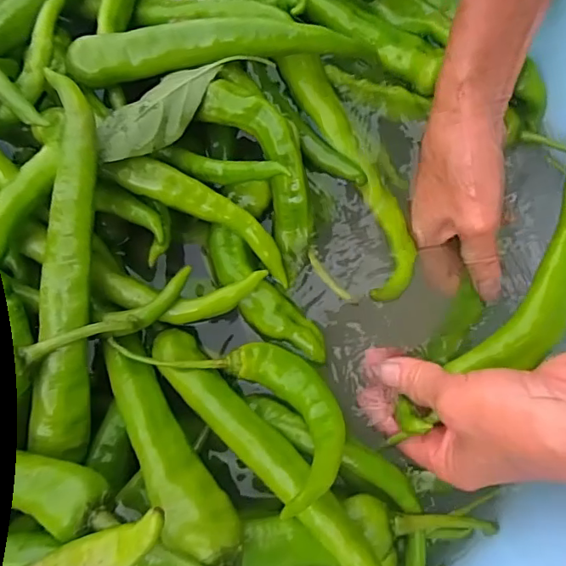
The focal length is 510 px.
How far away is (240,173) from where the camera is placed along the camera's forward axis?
28.3 cm

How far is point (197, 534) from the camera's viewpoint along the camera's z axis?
215 millimetres

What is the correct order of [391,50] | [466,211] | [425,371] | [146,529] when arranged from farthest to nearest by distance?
[391,50] > [466,211] > [425,371] > [146,529]

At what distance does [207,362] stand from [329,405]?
6.9cm

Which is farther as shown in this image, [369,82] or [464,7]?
[369,82]

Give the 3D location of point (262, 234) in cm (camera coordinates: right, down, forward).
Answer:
(-1.2, -2.8, 29.2)

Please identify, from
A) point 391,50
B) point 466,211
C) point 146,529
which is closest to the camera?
point 146,529

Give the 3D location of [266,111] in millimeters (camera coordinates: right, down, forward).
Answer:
(-9, -95, 280)

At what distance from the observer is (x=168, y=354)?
273 millimetres

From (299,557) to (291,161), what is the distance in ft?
0.668

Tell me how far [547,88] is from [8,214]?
32.4 cm

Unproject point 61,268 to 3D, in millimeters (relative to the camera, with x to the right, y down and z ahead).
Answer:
(-107, -7, 244)

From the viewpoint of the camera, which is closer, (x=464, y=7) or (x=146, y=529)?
(x=146, y=529)

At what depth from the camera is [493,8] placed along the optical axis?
0.845ft

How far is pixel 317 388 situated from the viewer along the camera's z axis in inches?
10.58

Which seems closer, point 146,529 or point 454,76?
point 146,529

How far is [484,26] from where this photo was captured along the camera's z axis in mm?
262

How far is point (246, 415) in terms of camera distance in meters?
0.264

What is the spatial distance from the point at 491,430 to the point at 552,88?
0.227 m

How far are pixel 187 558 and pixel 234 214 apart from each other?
172 mm

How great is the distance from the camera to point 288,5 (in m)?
0.301

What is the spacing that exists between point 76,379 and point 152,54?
7.23 inches

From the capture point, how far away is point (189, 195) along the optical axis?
28.2cm
